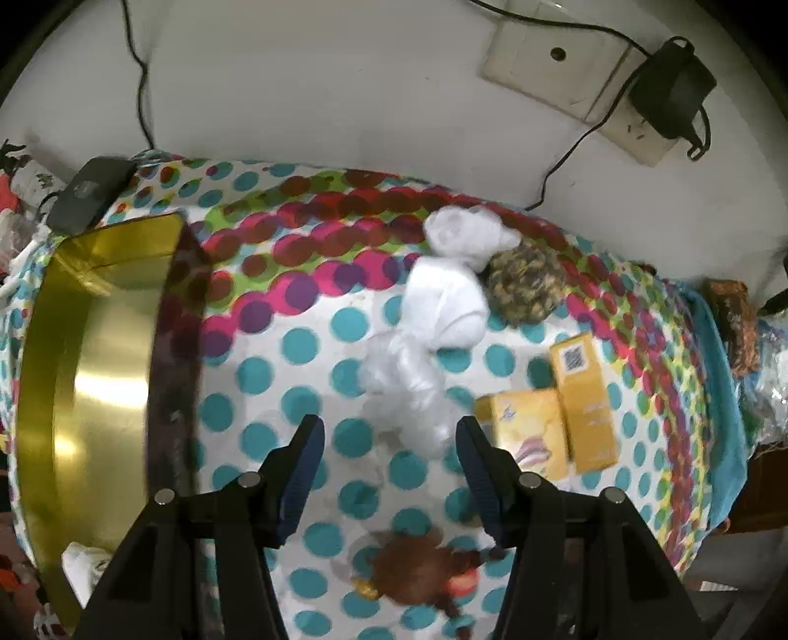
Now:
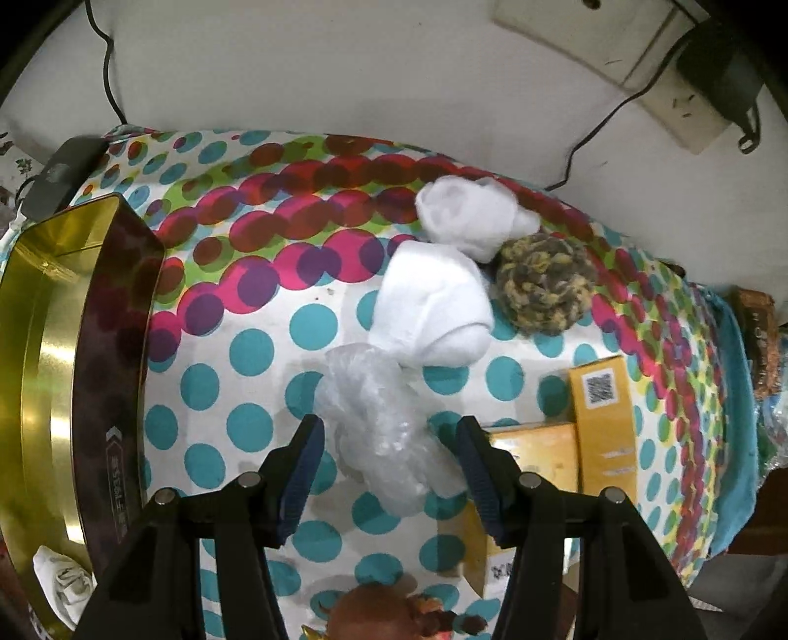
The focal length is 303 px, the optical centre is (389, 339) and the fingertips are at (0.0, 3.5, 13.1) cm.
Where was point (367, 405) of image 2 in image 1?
[403, 376]
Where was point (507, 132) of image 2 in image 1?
[491, 162]
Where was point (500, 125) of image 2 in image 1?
[485, 157]
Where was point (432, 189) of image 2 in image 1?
[437, 216]
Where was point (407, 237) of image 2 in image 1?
[419, 254]
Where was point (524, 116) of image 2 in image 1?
[505, 151]
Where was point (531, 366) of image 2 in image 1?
[520, 350]
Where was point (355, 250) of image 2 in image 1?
[379, 265]
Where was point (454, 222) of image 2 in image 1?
[455, 241]
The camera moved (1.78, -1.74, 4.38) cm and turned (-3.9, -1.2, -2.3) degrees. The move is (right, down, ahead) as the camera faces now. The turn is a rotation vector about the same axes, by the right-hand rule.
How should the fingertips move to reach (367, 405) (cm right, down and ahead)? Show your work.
Same point in image 1: (403, 376)
Lens distortion: small
Without the rotation = (403, 376) rotated by (3.9, 1.2, 2.3) degrees = (408, 356)
Parallax in y = 356 - 405 = -49 px
Pixels from centre = 356 - 339 = 17 px
Depth = (focal length × move down - pixels from centre × move ahead) / parallax = (303 × (-1.74) - 17 × 4.38) / (-49) = (-527.22 - 74.46) / (-49) = -601.68 / (-49) = 12.3 cm
Right of the camera = (x - centre x) × depth / focal length = (367 - 389) × 12.3 / 303 = -0.9 cm
Down from the camera = (y - centre y) × depth / focal length = (405 - 339) × 12.3 / 303 = 2.7 cm
Offset = (right, down, depth) - fingertips = (-0.9, 2.7, 12.3) - (0.0, 3.5, 13.1) = (-0.9, -0.8, -0.8) cm
Is that point where the fingertips would close? yes
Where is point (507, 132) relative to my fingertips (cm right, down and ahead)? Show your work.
Same point in image 1: (491, 162)
Lens distortion: too large to triangulate
Estimated depth ≈ 16.0 cm
Right of the camera ≈ 8.1 cm
Down from the camera ≈ -14.2 cm
Offset = (right, down, depth) - fingertips = (8.1, -14.2, 16.0) - (0.0, 3.5, 13.1) = (8.1, -17.7, 2.9) cm
Is that point where the fingertips would close? no
